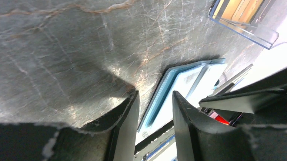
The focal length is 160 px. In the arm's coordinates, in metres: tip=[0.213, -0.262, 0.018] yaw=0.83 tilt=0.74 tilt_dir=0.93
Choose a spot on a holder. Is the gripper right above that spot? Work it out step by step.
Holder: at (183, 88)
Going straight down, the gripper lands at: (146, 85)
Offset right in the image ≈ 0.056 m
Offset up in the image ≈ -0.046 m
Image right, in the arm's axes = (cos(yaw), sin(yaw)) = (cos(0.83), sin(0.83)) = (0.675, 0.738)
Image up, in the arm's axes = (-sin(yaw), cos(yaw)) = (-0.738, 0.675)
Move = offset right × image right + offset up × image up = 0.056 × (0.675, 0.738) + (-0.046) × (-0.738, 0.675) = (0.072, 0.010) m
Target = tip + move = (0.213, -0.262) + (0.072, 0.010) = (0.285, -0.252) m
Distance to move = √(0.072² + 0.010²) = 0.073 m
Lined up (within 0.02 m)? 0.073 ≥ 0.02, so no
